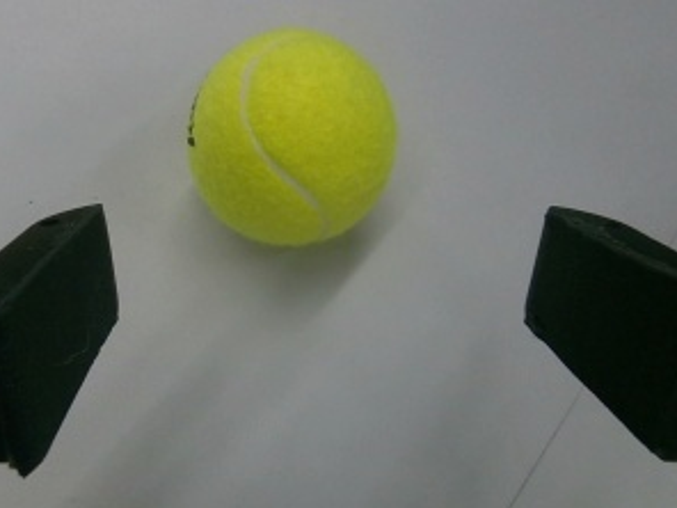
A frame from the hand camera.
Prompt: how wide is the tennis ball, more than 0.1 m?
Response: no

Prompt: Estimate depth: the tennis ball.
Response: The camera is 0.132 m from the tennis ball.

